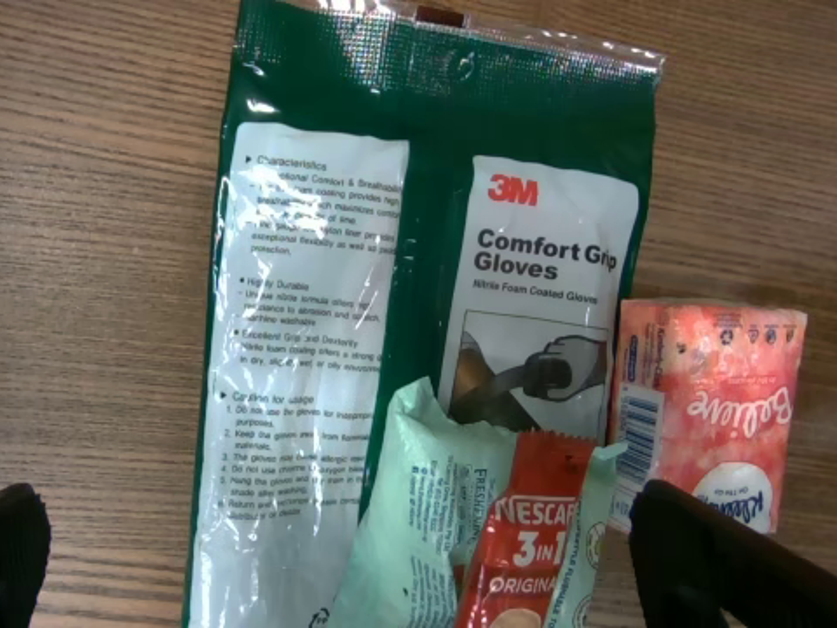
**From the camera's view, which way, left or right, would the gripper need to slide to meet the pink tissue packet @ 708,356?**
right

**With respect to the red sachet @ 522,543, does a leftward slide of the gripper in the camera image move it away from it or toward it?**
away from it

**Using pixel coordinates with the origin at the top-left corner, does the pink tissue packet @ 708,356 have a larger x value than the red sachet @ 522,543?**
yes

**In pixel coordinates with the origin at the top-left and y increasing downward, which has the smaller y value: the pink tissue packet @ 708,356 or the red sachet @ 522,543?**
the pink tissue packet

